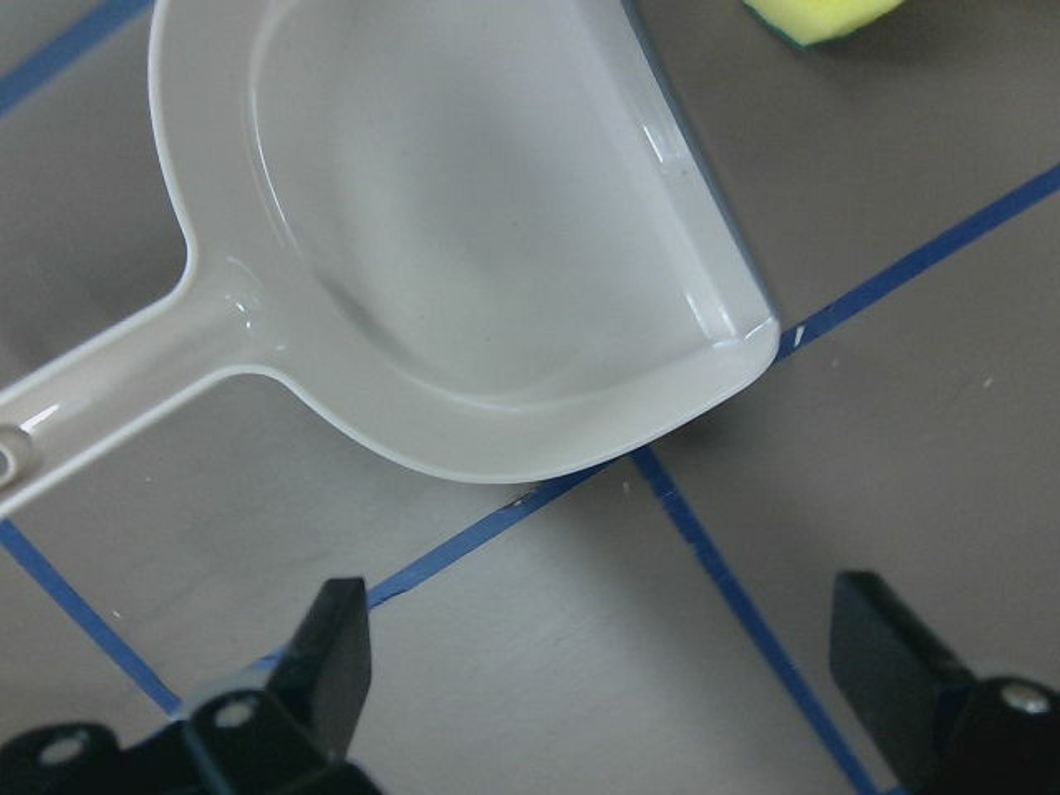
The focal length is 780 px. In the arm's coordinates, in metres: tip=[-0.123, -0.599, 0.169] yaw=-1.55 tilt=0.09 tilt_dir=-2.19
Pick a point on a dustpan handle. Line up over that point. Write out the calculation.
Dustpan handle: at (86, 401)
Where the gripper would land: (550, 389)
Error right in the picture: about -0.145 m
Error up in the picture: about 0.019 m
Picture right, in the arm's axes = (cos(yaw), sin(yaw)) = (cos(-1.55), sin(-1.55)) = (0.021, -1.000)
Picture up, in the arm's axes = (-sin(yaw), cos(yaw)) = (1.000, 0.021)
Move = error right * picture right + error up * picture up = -0.145 * (0.021, -1.000) + 0.019 * (1.000, 0.021) = (0.016, 0.145) m
Goal = tip + move = (-0.123, -0.599) + (0.016, 0.145) = (-0.107, -0.454) m
Distance to move = sqrt(0.016^2 + 0.145^2) = 0.146 m
Lined up before the move (within 0.02 m)? 0.146 >= 0.02, so no
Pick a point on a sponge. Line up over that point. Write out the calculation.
Sponge: at (797, 25)
Where the gripper would land: (550, 389)
Error right in the picture: about 0.090 m
Error up in the picture: about 0.134 m
Picture right, in the arm's axes = (cos(yaw), sin(yaw)) = (cos(-1.55), sin(-1.55)) = (0.021, -1.000)
Picture up, in the arm's axes = (-sin(yaw), cos(yaw)) = (1.000, 0.021)
Move = error right * picture right + error up * picture up = 0.090 * (0.021, -1.000) + 0.134 * (1.000, 0.021) = (0.136, -0.087) m
Goal = tip + move = (-0.123, -0.599) + (0.136, -0.087) = (0.013, -0.686) m
Distance to move = sqrt(0.136^2 + (-0.087)^2) = 0.161 m
Lined up before the move (within 0.02 m)? 0.161 >= 0.02, so no
